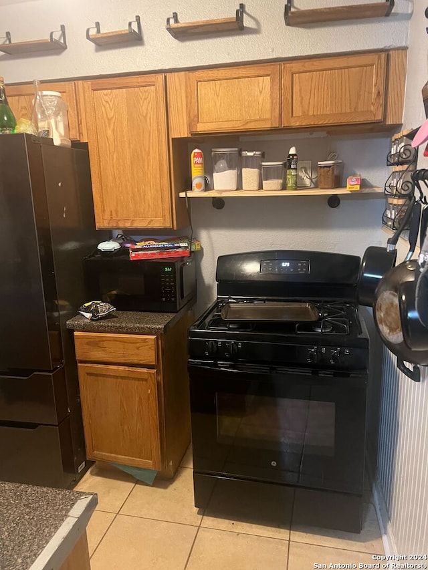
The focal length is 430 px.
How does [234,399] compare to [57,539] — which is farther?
[234,399]

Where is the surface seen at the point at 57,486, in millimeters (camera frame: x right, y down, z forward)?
(-756, 973, 2064)

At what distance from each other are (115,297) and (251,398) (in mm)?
862

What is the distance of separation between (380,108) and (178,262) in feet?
3.62

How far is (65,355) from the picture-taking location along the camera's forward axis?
204 cm

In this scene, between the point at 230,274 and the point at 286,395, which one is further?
the point at 230,274

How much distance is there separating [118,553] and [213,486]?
469 millimetres

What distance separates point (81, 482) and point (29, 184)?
4.87 feet

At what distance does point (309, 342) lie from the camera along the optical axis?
5.44 ft

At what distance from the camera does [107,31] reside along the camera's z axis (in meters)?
2.02

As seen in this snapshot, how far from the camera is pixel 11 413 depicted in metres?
2.04

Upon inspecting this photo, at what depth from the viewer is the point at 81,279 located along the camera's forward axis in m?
2.15

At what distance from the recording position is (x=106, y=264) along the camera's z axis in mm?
2117

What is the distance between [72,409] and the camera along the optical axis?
2.11 metres

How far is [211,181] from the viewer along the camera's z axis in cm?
230

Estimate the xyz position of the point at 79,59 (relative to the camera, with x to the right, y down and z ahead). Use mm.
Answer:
(-645, -1088, 2062)

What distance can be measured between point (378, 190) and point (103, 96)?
135 centimetres

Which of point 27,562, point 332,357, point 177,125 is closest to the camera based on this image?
point 27,562

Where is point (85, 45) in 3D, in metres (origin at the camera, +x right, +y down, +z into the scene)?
(-0.61, -1.15, 2.05)

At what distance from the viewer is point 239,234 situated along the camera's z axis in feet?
7.68

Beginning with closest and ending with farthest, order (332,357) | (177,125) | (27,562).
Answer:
1. (27,562)
2. (332,357)
3. (177,125)

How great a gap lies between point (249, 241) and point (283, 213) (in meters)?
0.23
